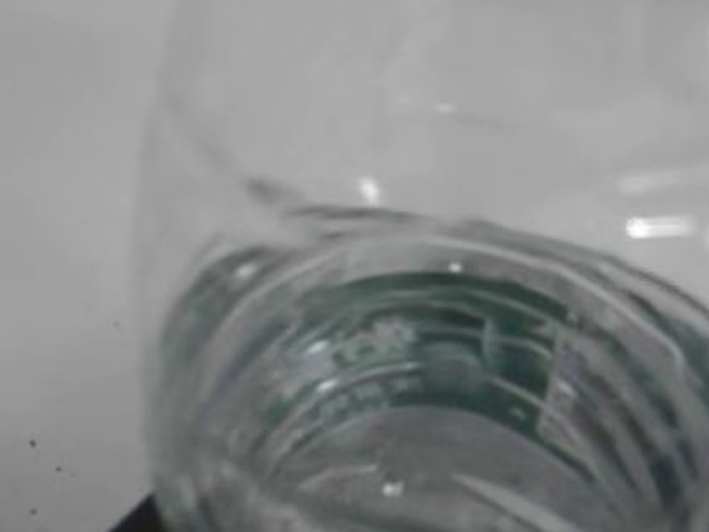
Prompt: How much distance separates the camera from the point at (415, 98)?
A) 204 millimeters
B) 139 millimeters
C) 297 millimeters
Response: C

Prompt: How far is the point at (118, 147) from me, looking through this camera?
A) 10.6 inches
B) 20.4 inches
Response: A

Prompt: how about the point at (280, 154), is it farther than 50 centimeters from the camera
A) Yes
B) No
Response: B

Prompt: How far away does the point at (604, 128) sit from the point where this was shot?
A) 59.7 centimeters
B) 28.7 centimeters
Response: B

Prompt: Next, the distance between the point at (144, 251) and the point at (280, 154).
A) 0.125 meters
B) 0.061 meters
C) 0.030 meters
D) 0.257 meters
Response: B

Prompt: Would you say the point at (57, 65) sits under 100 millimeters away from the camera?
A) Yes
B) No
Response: B

